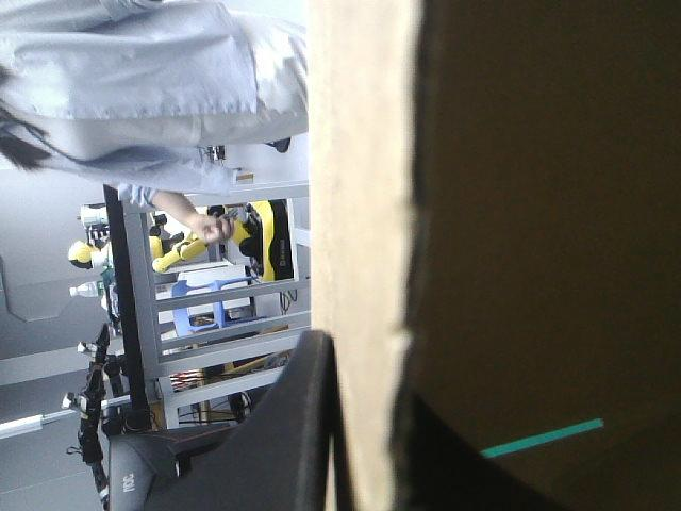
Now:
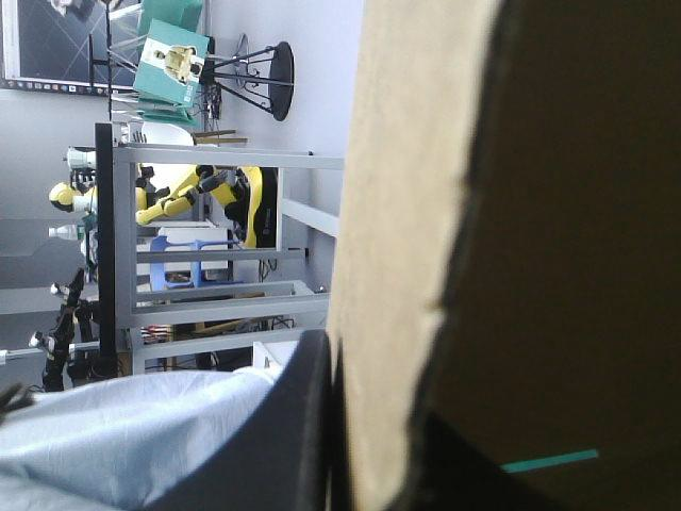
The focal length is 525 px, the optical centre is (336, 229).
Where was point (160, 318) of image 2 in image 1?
[188, 364]
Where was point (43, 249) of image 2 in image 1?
[67, 309]
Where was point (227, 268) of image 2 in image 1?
[249, 305]
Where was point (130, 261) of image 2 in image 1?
[151, 310]
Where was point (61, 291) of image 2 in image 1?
[88, 348]
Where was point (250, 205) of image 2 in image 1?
[264, 239]
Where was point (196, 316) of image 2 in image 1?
[224, 357]
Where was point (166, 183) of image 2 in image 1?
[180, 228]
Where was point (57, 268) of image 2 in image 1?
[82, 326]
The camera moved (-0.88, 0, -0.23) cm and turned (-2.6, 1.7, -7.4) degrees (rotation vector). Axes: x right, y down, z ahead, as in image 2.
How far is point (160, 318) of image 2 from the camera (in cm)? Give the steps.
Same point in image 1: (188, 364)
Lens distortion: small
Without the rotation = (188, 364) rotated by (2.6, -1.7, 7.4) degrees = (158, 319)
Shift in x = 158 - 160 = -2 px, too small to triangulate
Estimated depth ≈ 195.7 cm
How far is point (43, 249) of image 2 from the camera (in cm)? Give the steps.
Same point in image 1: (67, 309)
Lens distortion: small
Without the rotation = (67, 309) rotated by (2.6, -1.7, 7.4) degrees = (42, 249)
Shift in x = 42 - 43 = -1 px, too small to triangulate
Estimated depth ≈ 442.1 cm
